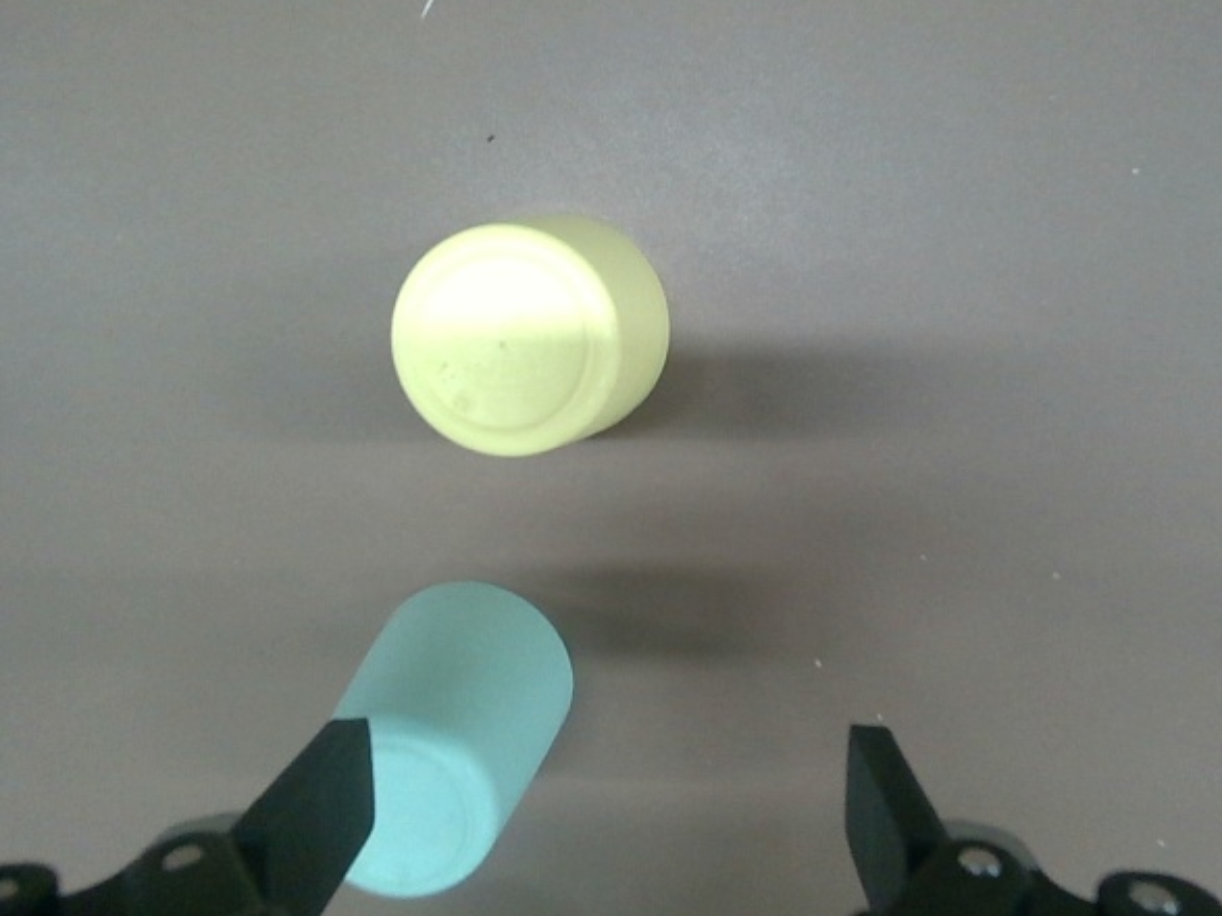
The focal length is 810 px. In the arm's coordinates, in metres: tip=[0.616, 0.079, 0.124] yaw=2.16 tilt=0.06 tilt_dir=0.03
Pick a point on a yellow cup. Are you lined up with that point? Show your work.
Yellow cup: at (529, 323)
Where the gripper would land: (649, 558)
Offset right in the image ~ -0.023 m
Offset up in the image ~ 0.085 m
Image right, in the arm's axes = (cos(yaw), sin(yaw)) = (cos(2.16), sin(2.16)) = (-0.556, 0.831)
Image up, in the arm's axes = (-sin(yaw), cos(yaw)) = (-0.831, -0.556)
Move = offset right * image right + offset up * image up = -0.023 * (-0.556, 0.831) + 0.085 * (-0.831, -0.556) = (-0.058, -0.066) m
New position = tip + move = (0.616, 0.079) + (-0.058, -0.066) = (0.558, 0.013) m
Distance to move = sqrt((-0.058)**2 + (-0.066)**2) = 0.088 m
Lined up (within 0.02 m)? 0.088 >= 0.02, so no
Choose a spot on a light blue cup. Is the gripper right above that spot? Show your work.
Light blue cup: at (465, 681)
Where the gripper would land: (649, 558)
Offset right in the image ~ -0.053 m
Offset up in the image ~ -0.021 m
Image right, in the arm's axes = (cos(yaw), sin(yaw)) = (cos(2.16), sin(2.16)) = (-0.556, 0.831)
Image up, in the arm's axes = (-sin(yaw), cos(yaw)) = (-0.831, -0.556)
Move = offset right * image right + offset up * image up = -0.053 * (-0.556, 0.831) + (-0.021) * (-0.831, -0.556) = (0.047, -0.032) m
New position = tip + move = (0.616, 0.079) + (0.047, -0.032) = (0.663, 0.047) m
Distance to move = sqrt(0.047**2 + (-0.032)**2) = 0.057 m
Lined up (within 0.02 m)? 0.057 >= 0.02, so no
